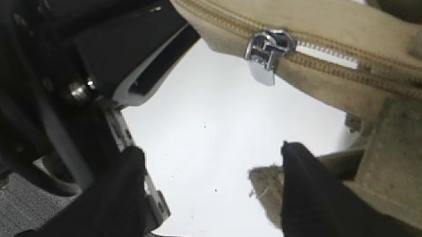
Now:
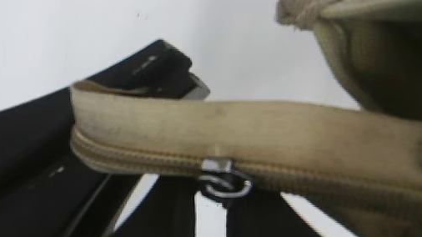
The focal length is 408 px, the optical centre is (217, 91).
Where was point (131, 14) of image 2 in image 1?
out of view
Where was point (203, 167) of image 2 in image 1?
[262, 24]
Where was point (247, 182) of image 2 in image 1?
[291, 42]
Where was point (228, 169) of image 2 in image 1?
[280, 32]
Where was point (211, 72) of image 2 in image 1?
hidden
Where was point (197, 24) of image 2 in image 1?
out of view
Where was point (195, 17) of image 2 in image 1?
out of view
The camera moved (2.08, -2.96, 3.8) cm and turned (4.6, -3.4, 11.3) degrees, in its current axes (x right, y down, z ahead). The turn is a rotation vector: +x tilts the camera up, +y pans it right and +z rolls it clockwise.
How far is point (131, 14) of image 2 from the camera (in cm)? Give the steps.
In image 1: out of view, so can't triangulate
Depth by eye ≈ 39.0 cm
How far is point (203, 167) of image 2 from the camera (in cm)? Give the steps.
In image 1: (262, 24)
Lens distortion: small
Without the rotation = (262, 24) rotated by (-4.6, 3.4, -11.3) degrees = (275, 47)
Parallax in y = 47 − 167 = -120 px
Pixels from centre = 47 − 91 = -44 px
Depth = (focal length × move down − pixels from centre × move ahead) / parallax = (408 × (-2.96) − (-44) × 3.8) / (-120) = (-1207.68 − (-167.2)) / (-120) = -1040.48 / (-120) = 8.7 cm
